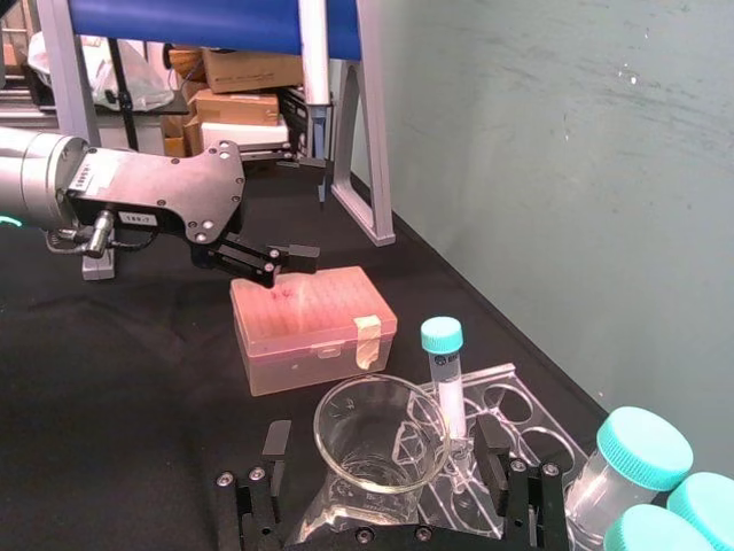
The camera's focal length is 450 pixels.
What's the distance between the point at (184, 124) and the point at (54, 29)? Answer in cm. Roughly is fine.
159 cm.

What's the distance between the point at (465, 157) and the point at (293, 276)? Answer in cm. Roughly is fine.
79 cm.

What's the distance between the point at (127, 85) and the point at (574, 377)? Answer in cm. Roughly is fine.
117 cm.

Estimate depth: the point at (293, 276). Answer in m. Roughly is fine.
0.38 m.

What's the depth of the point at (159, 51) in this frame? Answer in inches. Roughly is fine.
84 in.

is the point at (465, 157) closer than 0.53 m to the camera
No.

